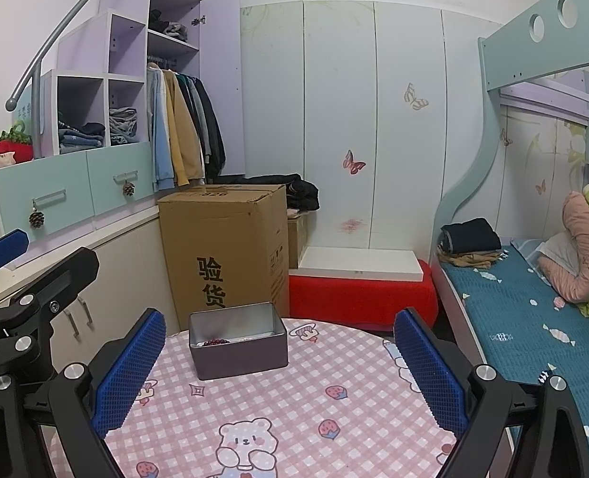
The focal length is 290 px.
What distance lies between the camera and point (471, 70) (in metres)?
1.23

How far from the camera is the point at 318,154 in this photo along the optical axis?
5.203ft

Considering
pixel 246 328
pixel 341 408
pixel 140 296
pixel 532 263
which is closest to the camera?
pixel 341 408

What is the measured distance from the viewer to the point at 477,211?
1482 millimetres

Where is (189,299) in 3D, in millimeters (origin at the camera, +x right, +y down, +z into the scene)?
(-446, 264, 1189)

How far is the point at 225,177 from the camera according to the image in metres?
1.63

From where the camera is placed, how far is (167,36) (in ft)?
3.60

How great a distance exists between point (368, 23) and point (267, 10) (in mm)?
589

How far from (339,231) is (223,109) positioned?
3.207 feet

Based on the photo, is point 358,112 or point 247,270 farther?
point 358,112

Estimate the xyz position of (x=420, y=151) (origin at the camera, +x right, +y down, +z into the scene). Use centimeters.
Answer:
(69.9, -47.6, 146.1)

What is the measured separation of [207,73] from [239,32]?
13.01 inches

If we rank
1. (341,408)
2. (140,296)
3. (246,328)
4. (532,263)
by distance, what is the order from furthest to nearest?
(532,263) → (140,296) → (246,328) → (341,408)

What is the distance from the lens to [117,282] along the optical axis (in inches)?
35.03

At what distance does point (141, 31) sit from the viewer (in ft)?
3.10

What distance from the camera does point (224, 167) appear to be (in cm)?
163.5

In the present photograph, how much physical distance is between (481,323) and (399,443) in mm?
838

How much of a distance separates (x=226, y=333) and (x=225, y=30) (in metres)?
1.64

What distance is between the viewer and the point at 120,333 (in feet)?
2.95

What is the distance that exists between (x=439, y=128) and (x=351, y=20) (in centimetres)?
77.7

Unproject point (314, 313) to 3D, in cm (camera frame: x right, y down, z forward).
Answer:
(10.8, 38.9, 149.3)

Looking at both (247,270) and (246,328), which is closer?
(246,328)

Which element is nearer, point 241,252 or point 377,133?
point 241,252
